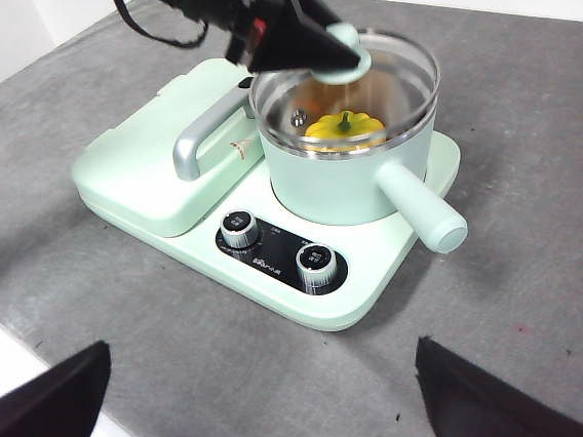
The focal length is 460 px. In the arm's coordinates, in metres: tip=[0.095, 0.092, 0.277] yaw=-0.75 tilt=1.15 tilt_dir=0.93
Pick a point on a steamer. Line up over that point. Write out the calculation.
Steamer: at (347, 173)
Where the gripper would land: below the picture
Error right in the picture ≈ 0.037 m
Error up in the picture ≈ 0.239 m
Picture right, in the arm's axes = (cos(yaw), sin(yaw)) = (cos(-0.75), sin(-0.75)) = (0.732, -0.682)
Picture up, in the arm's axes = (-sin(yaw), cos(yaw)) = (0.682, 0.732)
Move = error right × picture right + error up × picture up = 0.037 × (0.732, -0.682) + 0.239 × (0.682, 0.732) = (0.190, 0.150) m
Target = tip + move = (0.095, 0.092) + (0.190, 0.150) = (0.285, 0.242) m
Distance to move = √(0.190² + 0.150²) = 0.242 m
Lined up to begin with (within 0.02 m)? 0.242 ≥ 0.02, so no
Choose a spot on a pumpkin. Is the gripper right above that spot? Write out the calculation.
Pumpkin: at (343, 128)
Where the gripper would land: below the picture
Error right in the picture ≈ 0.042 m
Error up in the picture ≈ 0.308 m
Picture right, in the arm's axes = (cos(yaw), sin(yaw)) = (cos(-0.75), sin(-0.75)) = (0.732, -0.682)
Picture up, in the arm's axes = (-sin(yaw), cos(yaw)) = (0.682, 0.732)
Move = error right × picture right + error up × picture up = 0.042 × (0.732, -0.682) + 0.308 × (0.682, 0.732) = (0.241, 0.197) m
Target = tip + move = (0.095, 0.092) + (0.241, 0.197) = (0.336, 0.289) m
Distance to move = √(0.241² + 0.197²) = 0.311 m
Lined up (within 0.02 m)? 0.311 ≥ 0.02, so no
